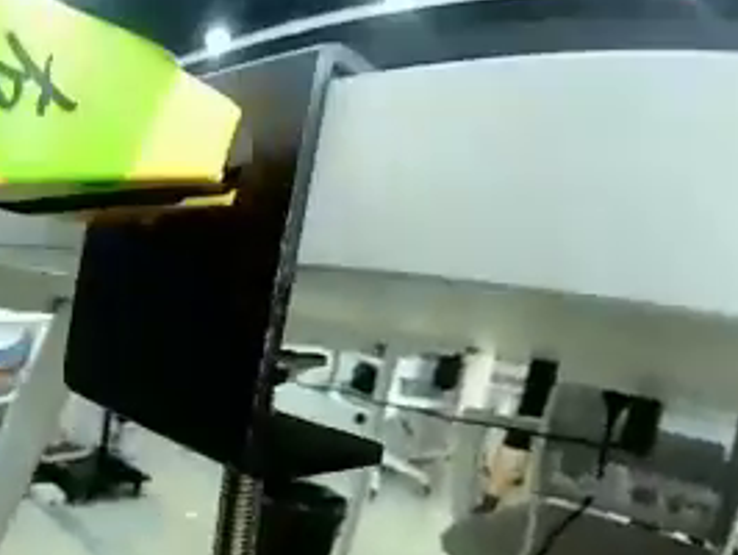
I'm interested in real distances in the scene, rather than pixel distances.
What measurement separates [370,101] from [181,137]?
0.071ft

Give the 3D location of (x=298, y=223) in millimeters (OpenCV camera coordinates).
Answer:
(-8, -6, 68)

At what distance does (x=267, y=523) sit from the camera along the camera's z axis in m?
1.294

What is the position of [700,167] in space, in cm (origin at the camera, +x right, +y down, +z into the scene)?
(2.9, -1.0, 4.4)

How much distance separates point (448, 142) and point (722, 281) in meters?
0.030

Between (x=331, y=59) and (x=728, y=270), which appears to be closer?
(x=728, y=270)

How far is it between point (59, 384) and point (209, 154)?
0.628 meters

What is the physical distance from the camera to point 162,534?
1528 millimetres

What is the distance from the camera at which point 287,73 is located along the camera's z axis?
0.070 meters

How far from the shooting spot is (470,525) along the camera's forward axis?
906 millimetres

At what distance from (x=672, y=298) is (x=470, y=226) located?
21mm

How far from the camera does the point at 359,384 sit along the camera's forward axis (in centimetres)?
254.2

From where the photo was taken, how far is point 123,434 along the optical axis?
226.1cm

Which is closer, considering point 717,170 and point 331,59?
point 717,170

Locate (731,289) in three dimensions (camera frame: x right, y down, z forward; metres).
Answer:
(0.030, 0.000, 0.042)

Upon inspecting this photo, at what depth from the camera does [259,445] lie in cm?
6.6

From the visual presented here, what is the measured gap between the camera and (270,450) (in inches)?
2.81

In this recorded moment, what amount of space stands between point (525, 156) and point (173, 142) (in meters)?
0.037

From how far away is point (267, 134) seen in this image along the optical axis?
0.070 m

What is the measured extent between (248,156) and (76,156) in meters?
0.023
